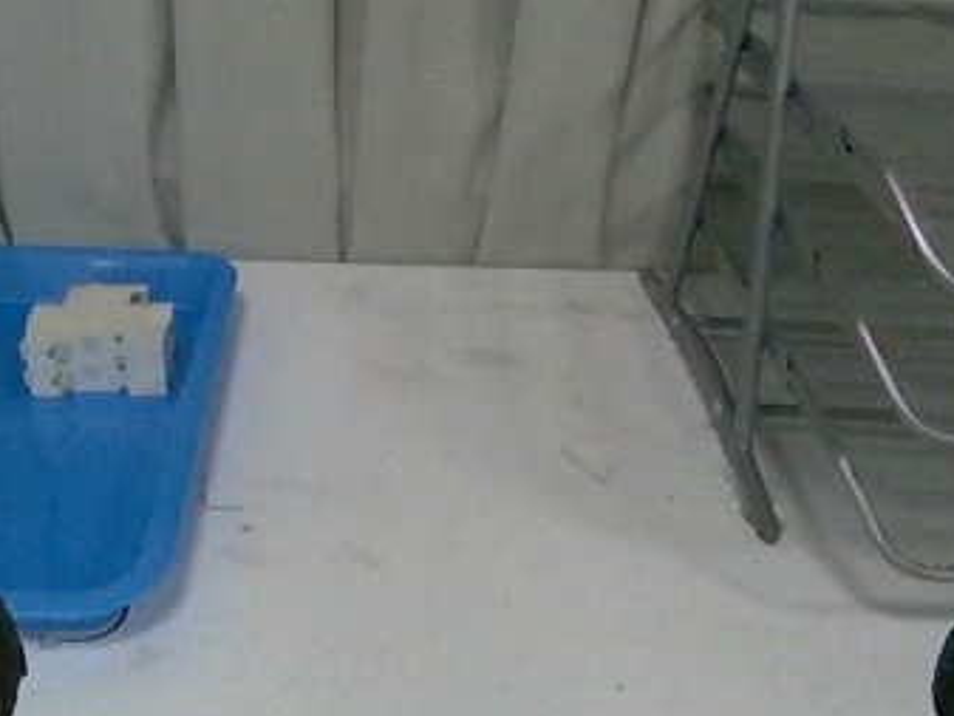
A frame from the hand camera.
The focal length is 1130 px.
> The rack at (932, 261): left or right of the hand?
It's right for the rack at (932, 261).
> Measured only along the gripper's pointing direction, how far away from the fingertips is the rack at (932, 261)?
27.4 cm from the fingertips.
